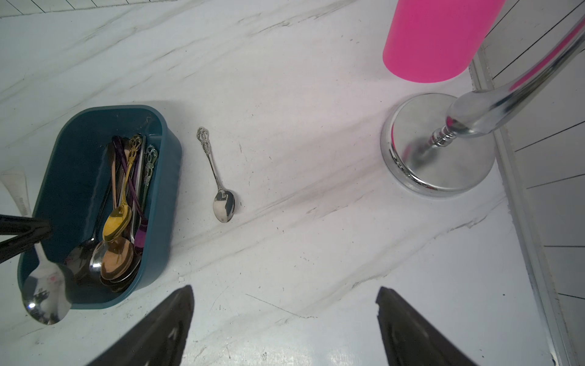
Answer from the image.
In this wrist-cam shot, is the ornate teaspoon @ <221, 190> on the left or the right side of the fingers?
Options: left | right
left
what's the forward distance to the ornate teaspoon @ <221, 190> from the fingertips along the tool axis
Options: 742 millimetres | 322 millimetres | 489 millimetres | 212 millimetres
212 millimetres
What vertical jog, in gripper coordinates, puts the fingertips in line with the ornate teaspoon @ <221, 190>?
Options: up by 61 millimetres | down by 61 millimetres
down by 61 millimetres
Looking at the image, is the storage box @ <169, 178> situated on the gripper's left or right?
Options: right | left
left
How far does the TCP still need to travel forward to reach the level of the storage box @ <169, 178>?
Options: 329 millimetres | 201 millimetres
201 millimetres
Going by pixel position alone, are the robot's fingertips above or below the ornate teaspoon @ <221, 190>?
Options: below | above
below
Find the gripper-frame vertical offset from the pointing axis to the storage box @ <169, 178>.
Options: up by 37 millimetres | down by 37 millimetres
down by 37 millimetres
